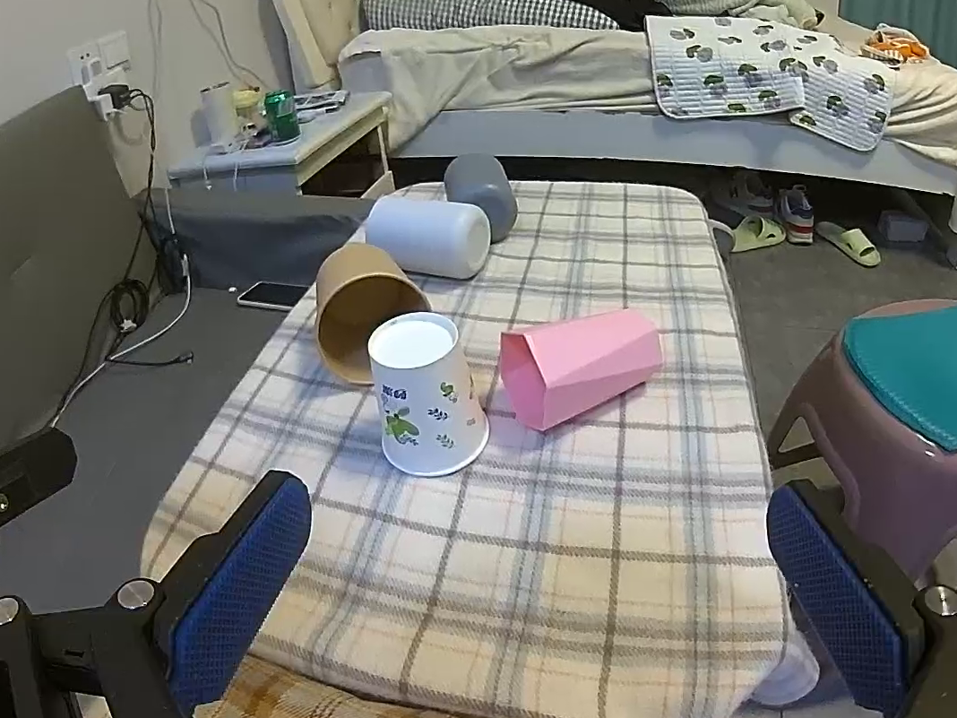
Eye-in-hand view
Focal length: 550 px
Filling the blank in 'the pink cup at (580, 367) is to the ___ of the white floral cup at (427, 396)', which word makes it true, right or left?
right
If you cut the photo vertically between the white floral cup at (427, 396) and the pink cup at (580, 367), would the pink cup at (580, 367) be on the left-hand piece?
no
